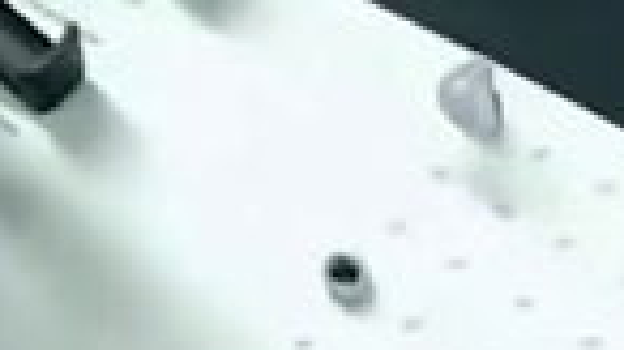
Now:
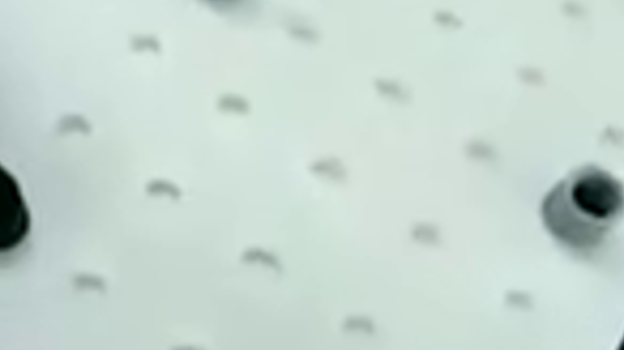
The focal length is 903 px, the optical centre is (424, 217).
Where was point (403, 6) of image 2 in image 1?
[491, 297]
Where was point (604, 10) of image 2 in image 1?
out of view
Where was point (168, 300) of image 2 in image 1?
out of view
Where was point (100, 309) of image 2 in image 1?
out of view
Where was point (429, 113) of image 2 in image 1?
out of view
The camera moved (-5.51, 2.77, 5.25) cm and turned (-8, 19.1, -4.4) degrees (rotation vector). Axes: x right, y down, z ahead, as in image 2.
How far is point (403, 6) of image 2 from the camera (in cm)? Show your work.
Match in image 1: (491, 297)
Lens distortion: small
Without the rotation = (491, 297) rotated by (8, -19.1, 4.4) degrees = (183, 163)
Parallax in x = 183 - 403 = -220 px
Pixels from centre = 183 - 424 = -241 px
Depth = (focal length * move right - pixels from centre * move ahead) / parallax = (903 * (-5.51) - (-241) * 5.25) / (-220) = (-4975.53 - (-1265.25)) / (-220) = -3710.28 / (-220) = 16.9 cm
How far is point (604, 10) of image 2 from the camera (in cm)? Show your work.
Match in image 1: out of view, so can't triangulate
Estimated depth ≈ 18.2 cm
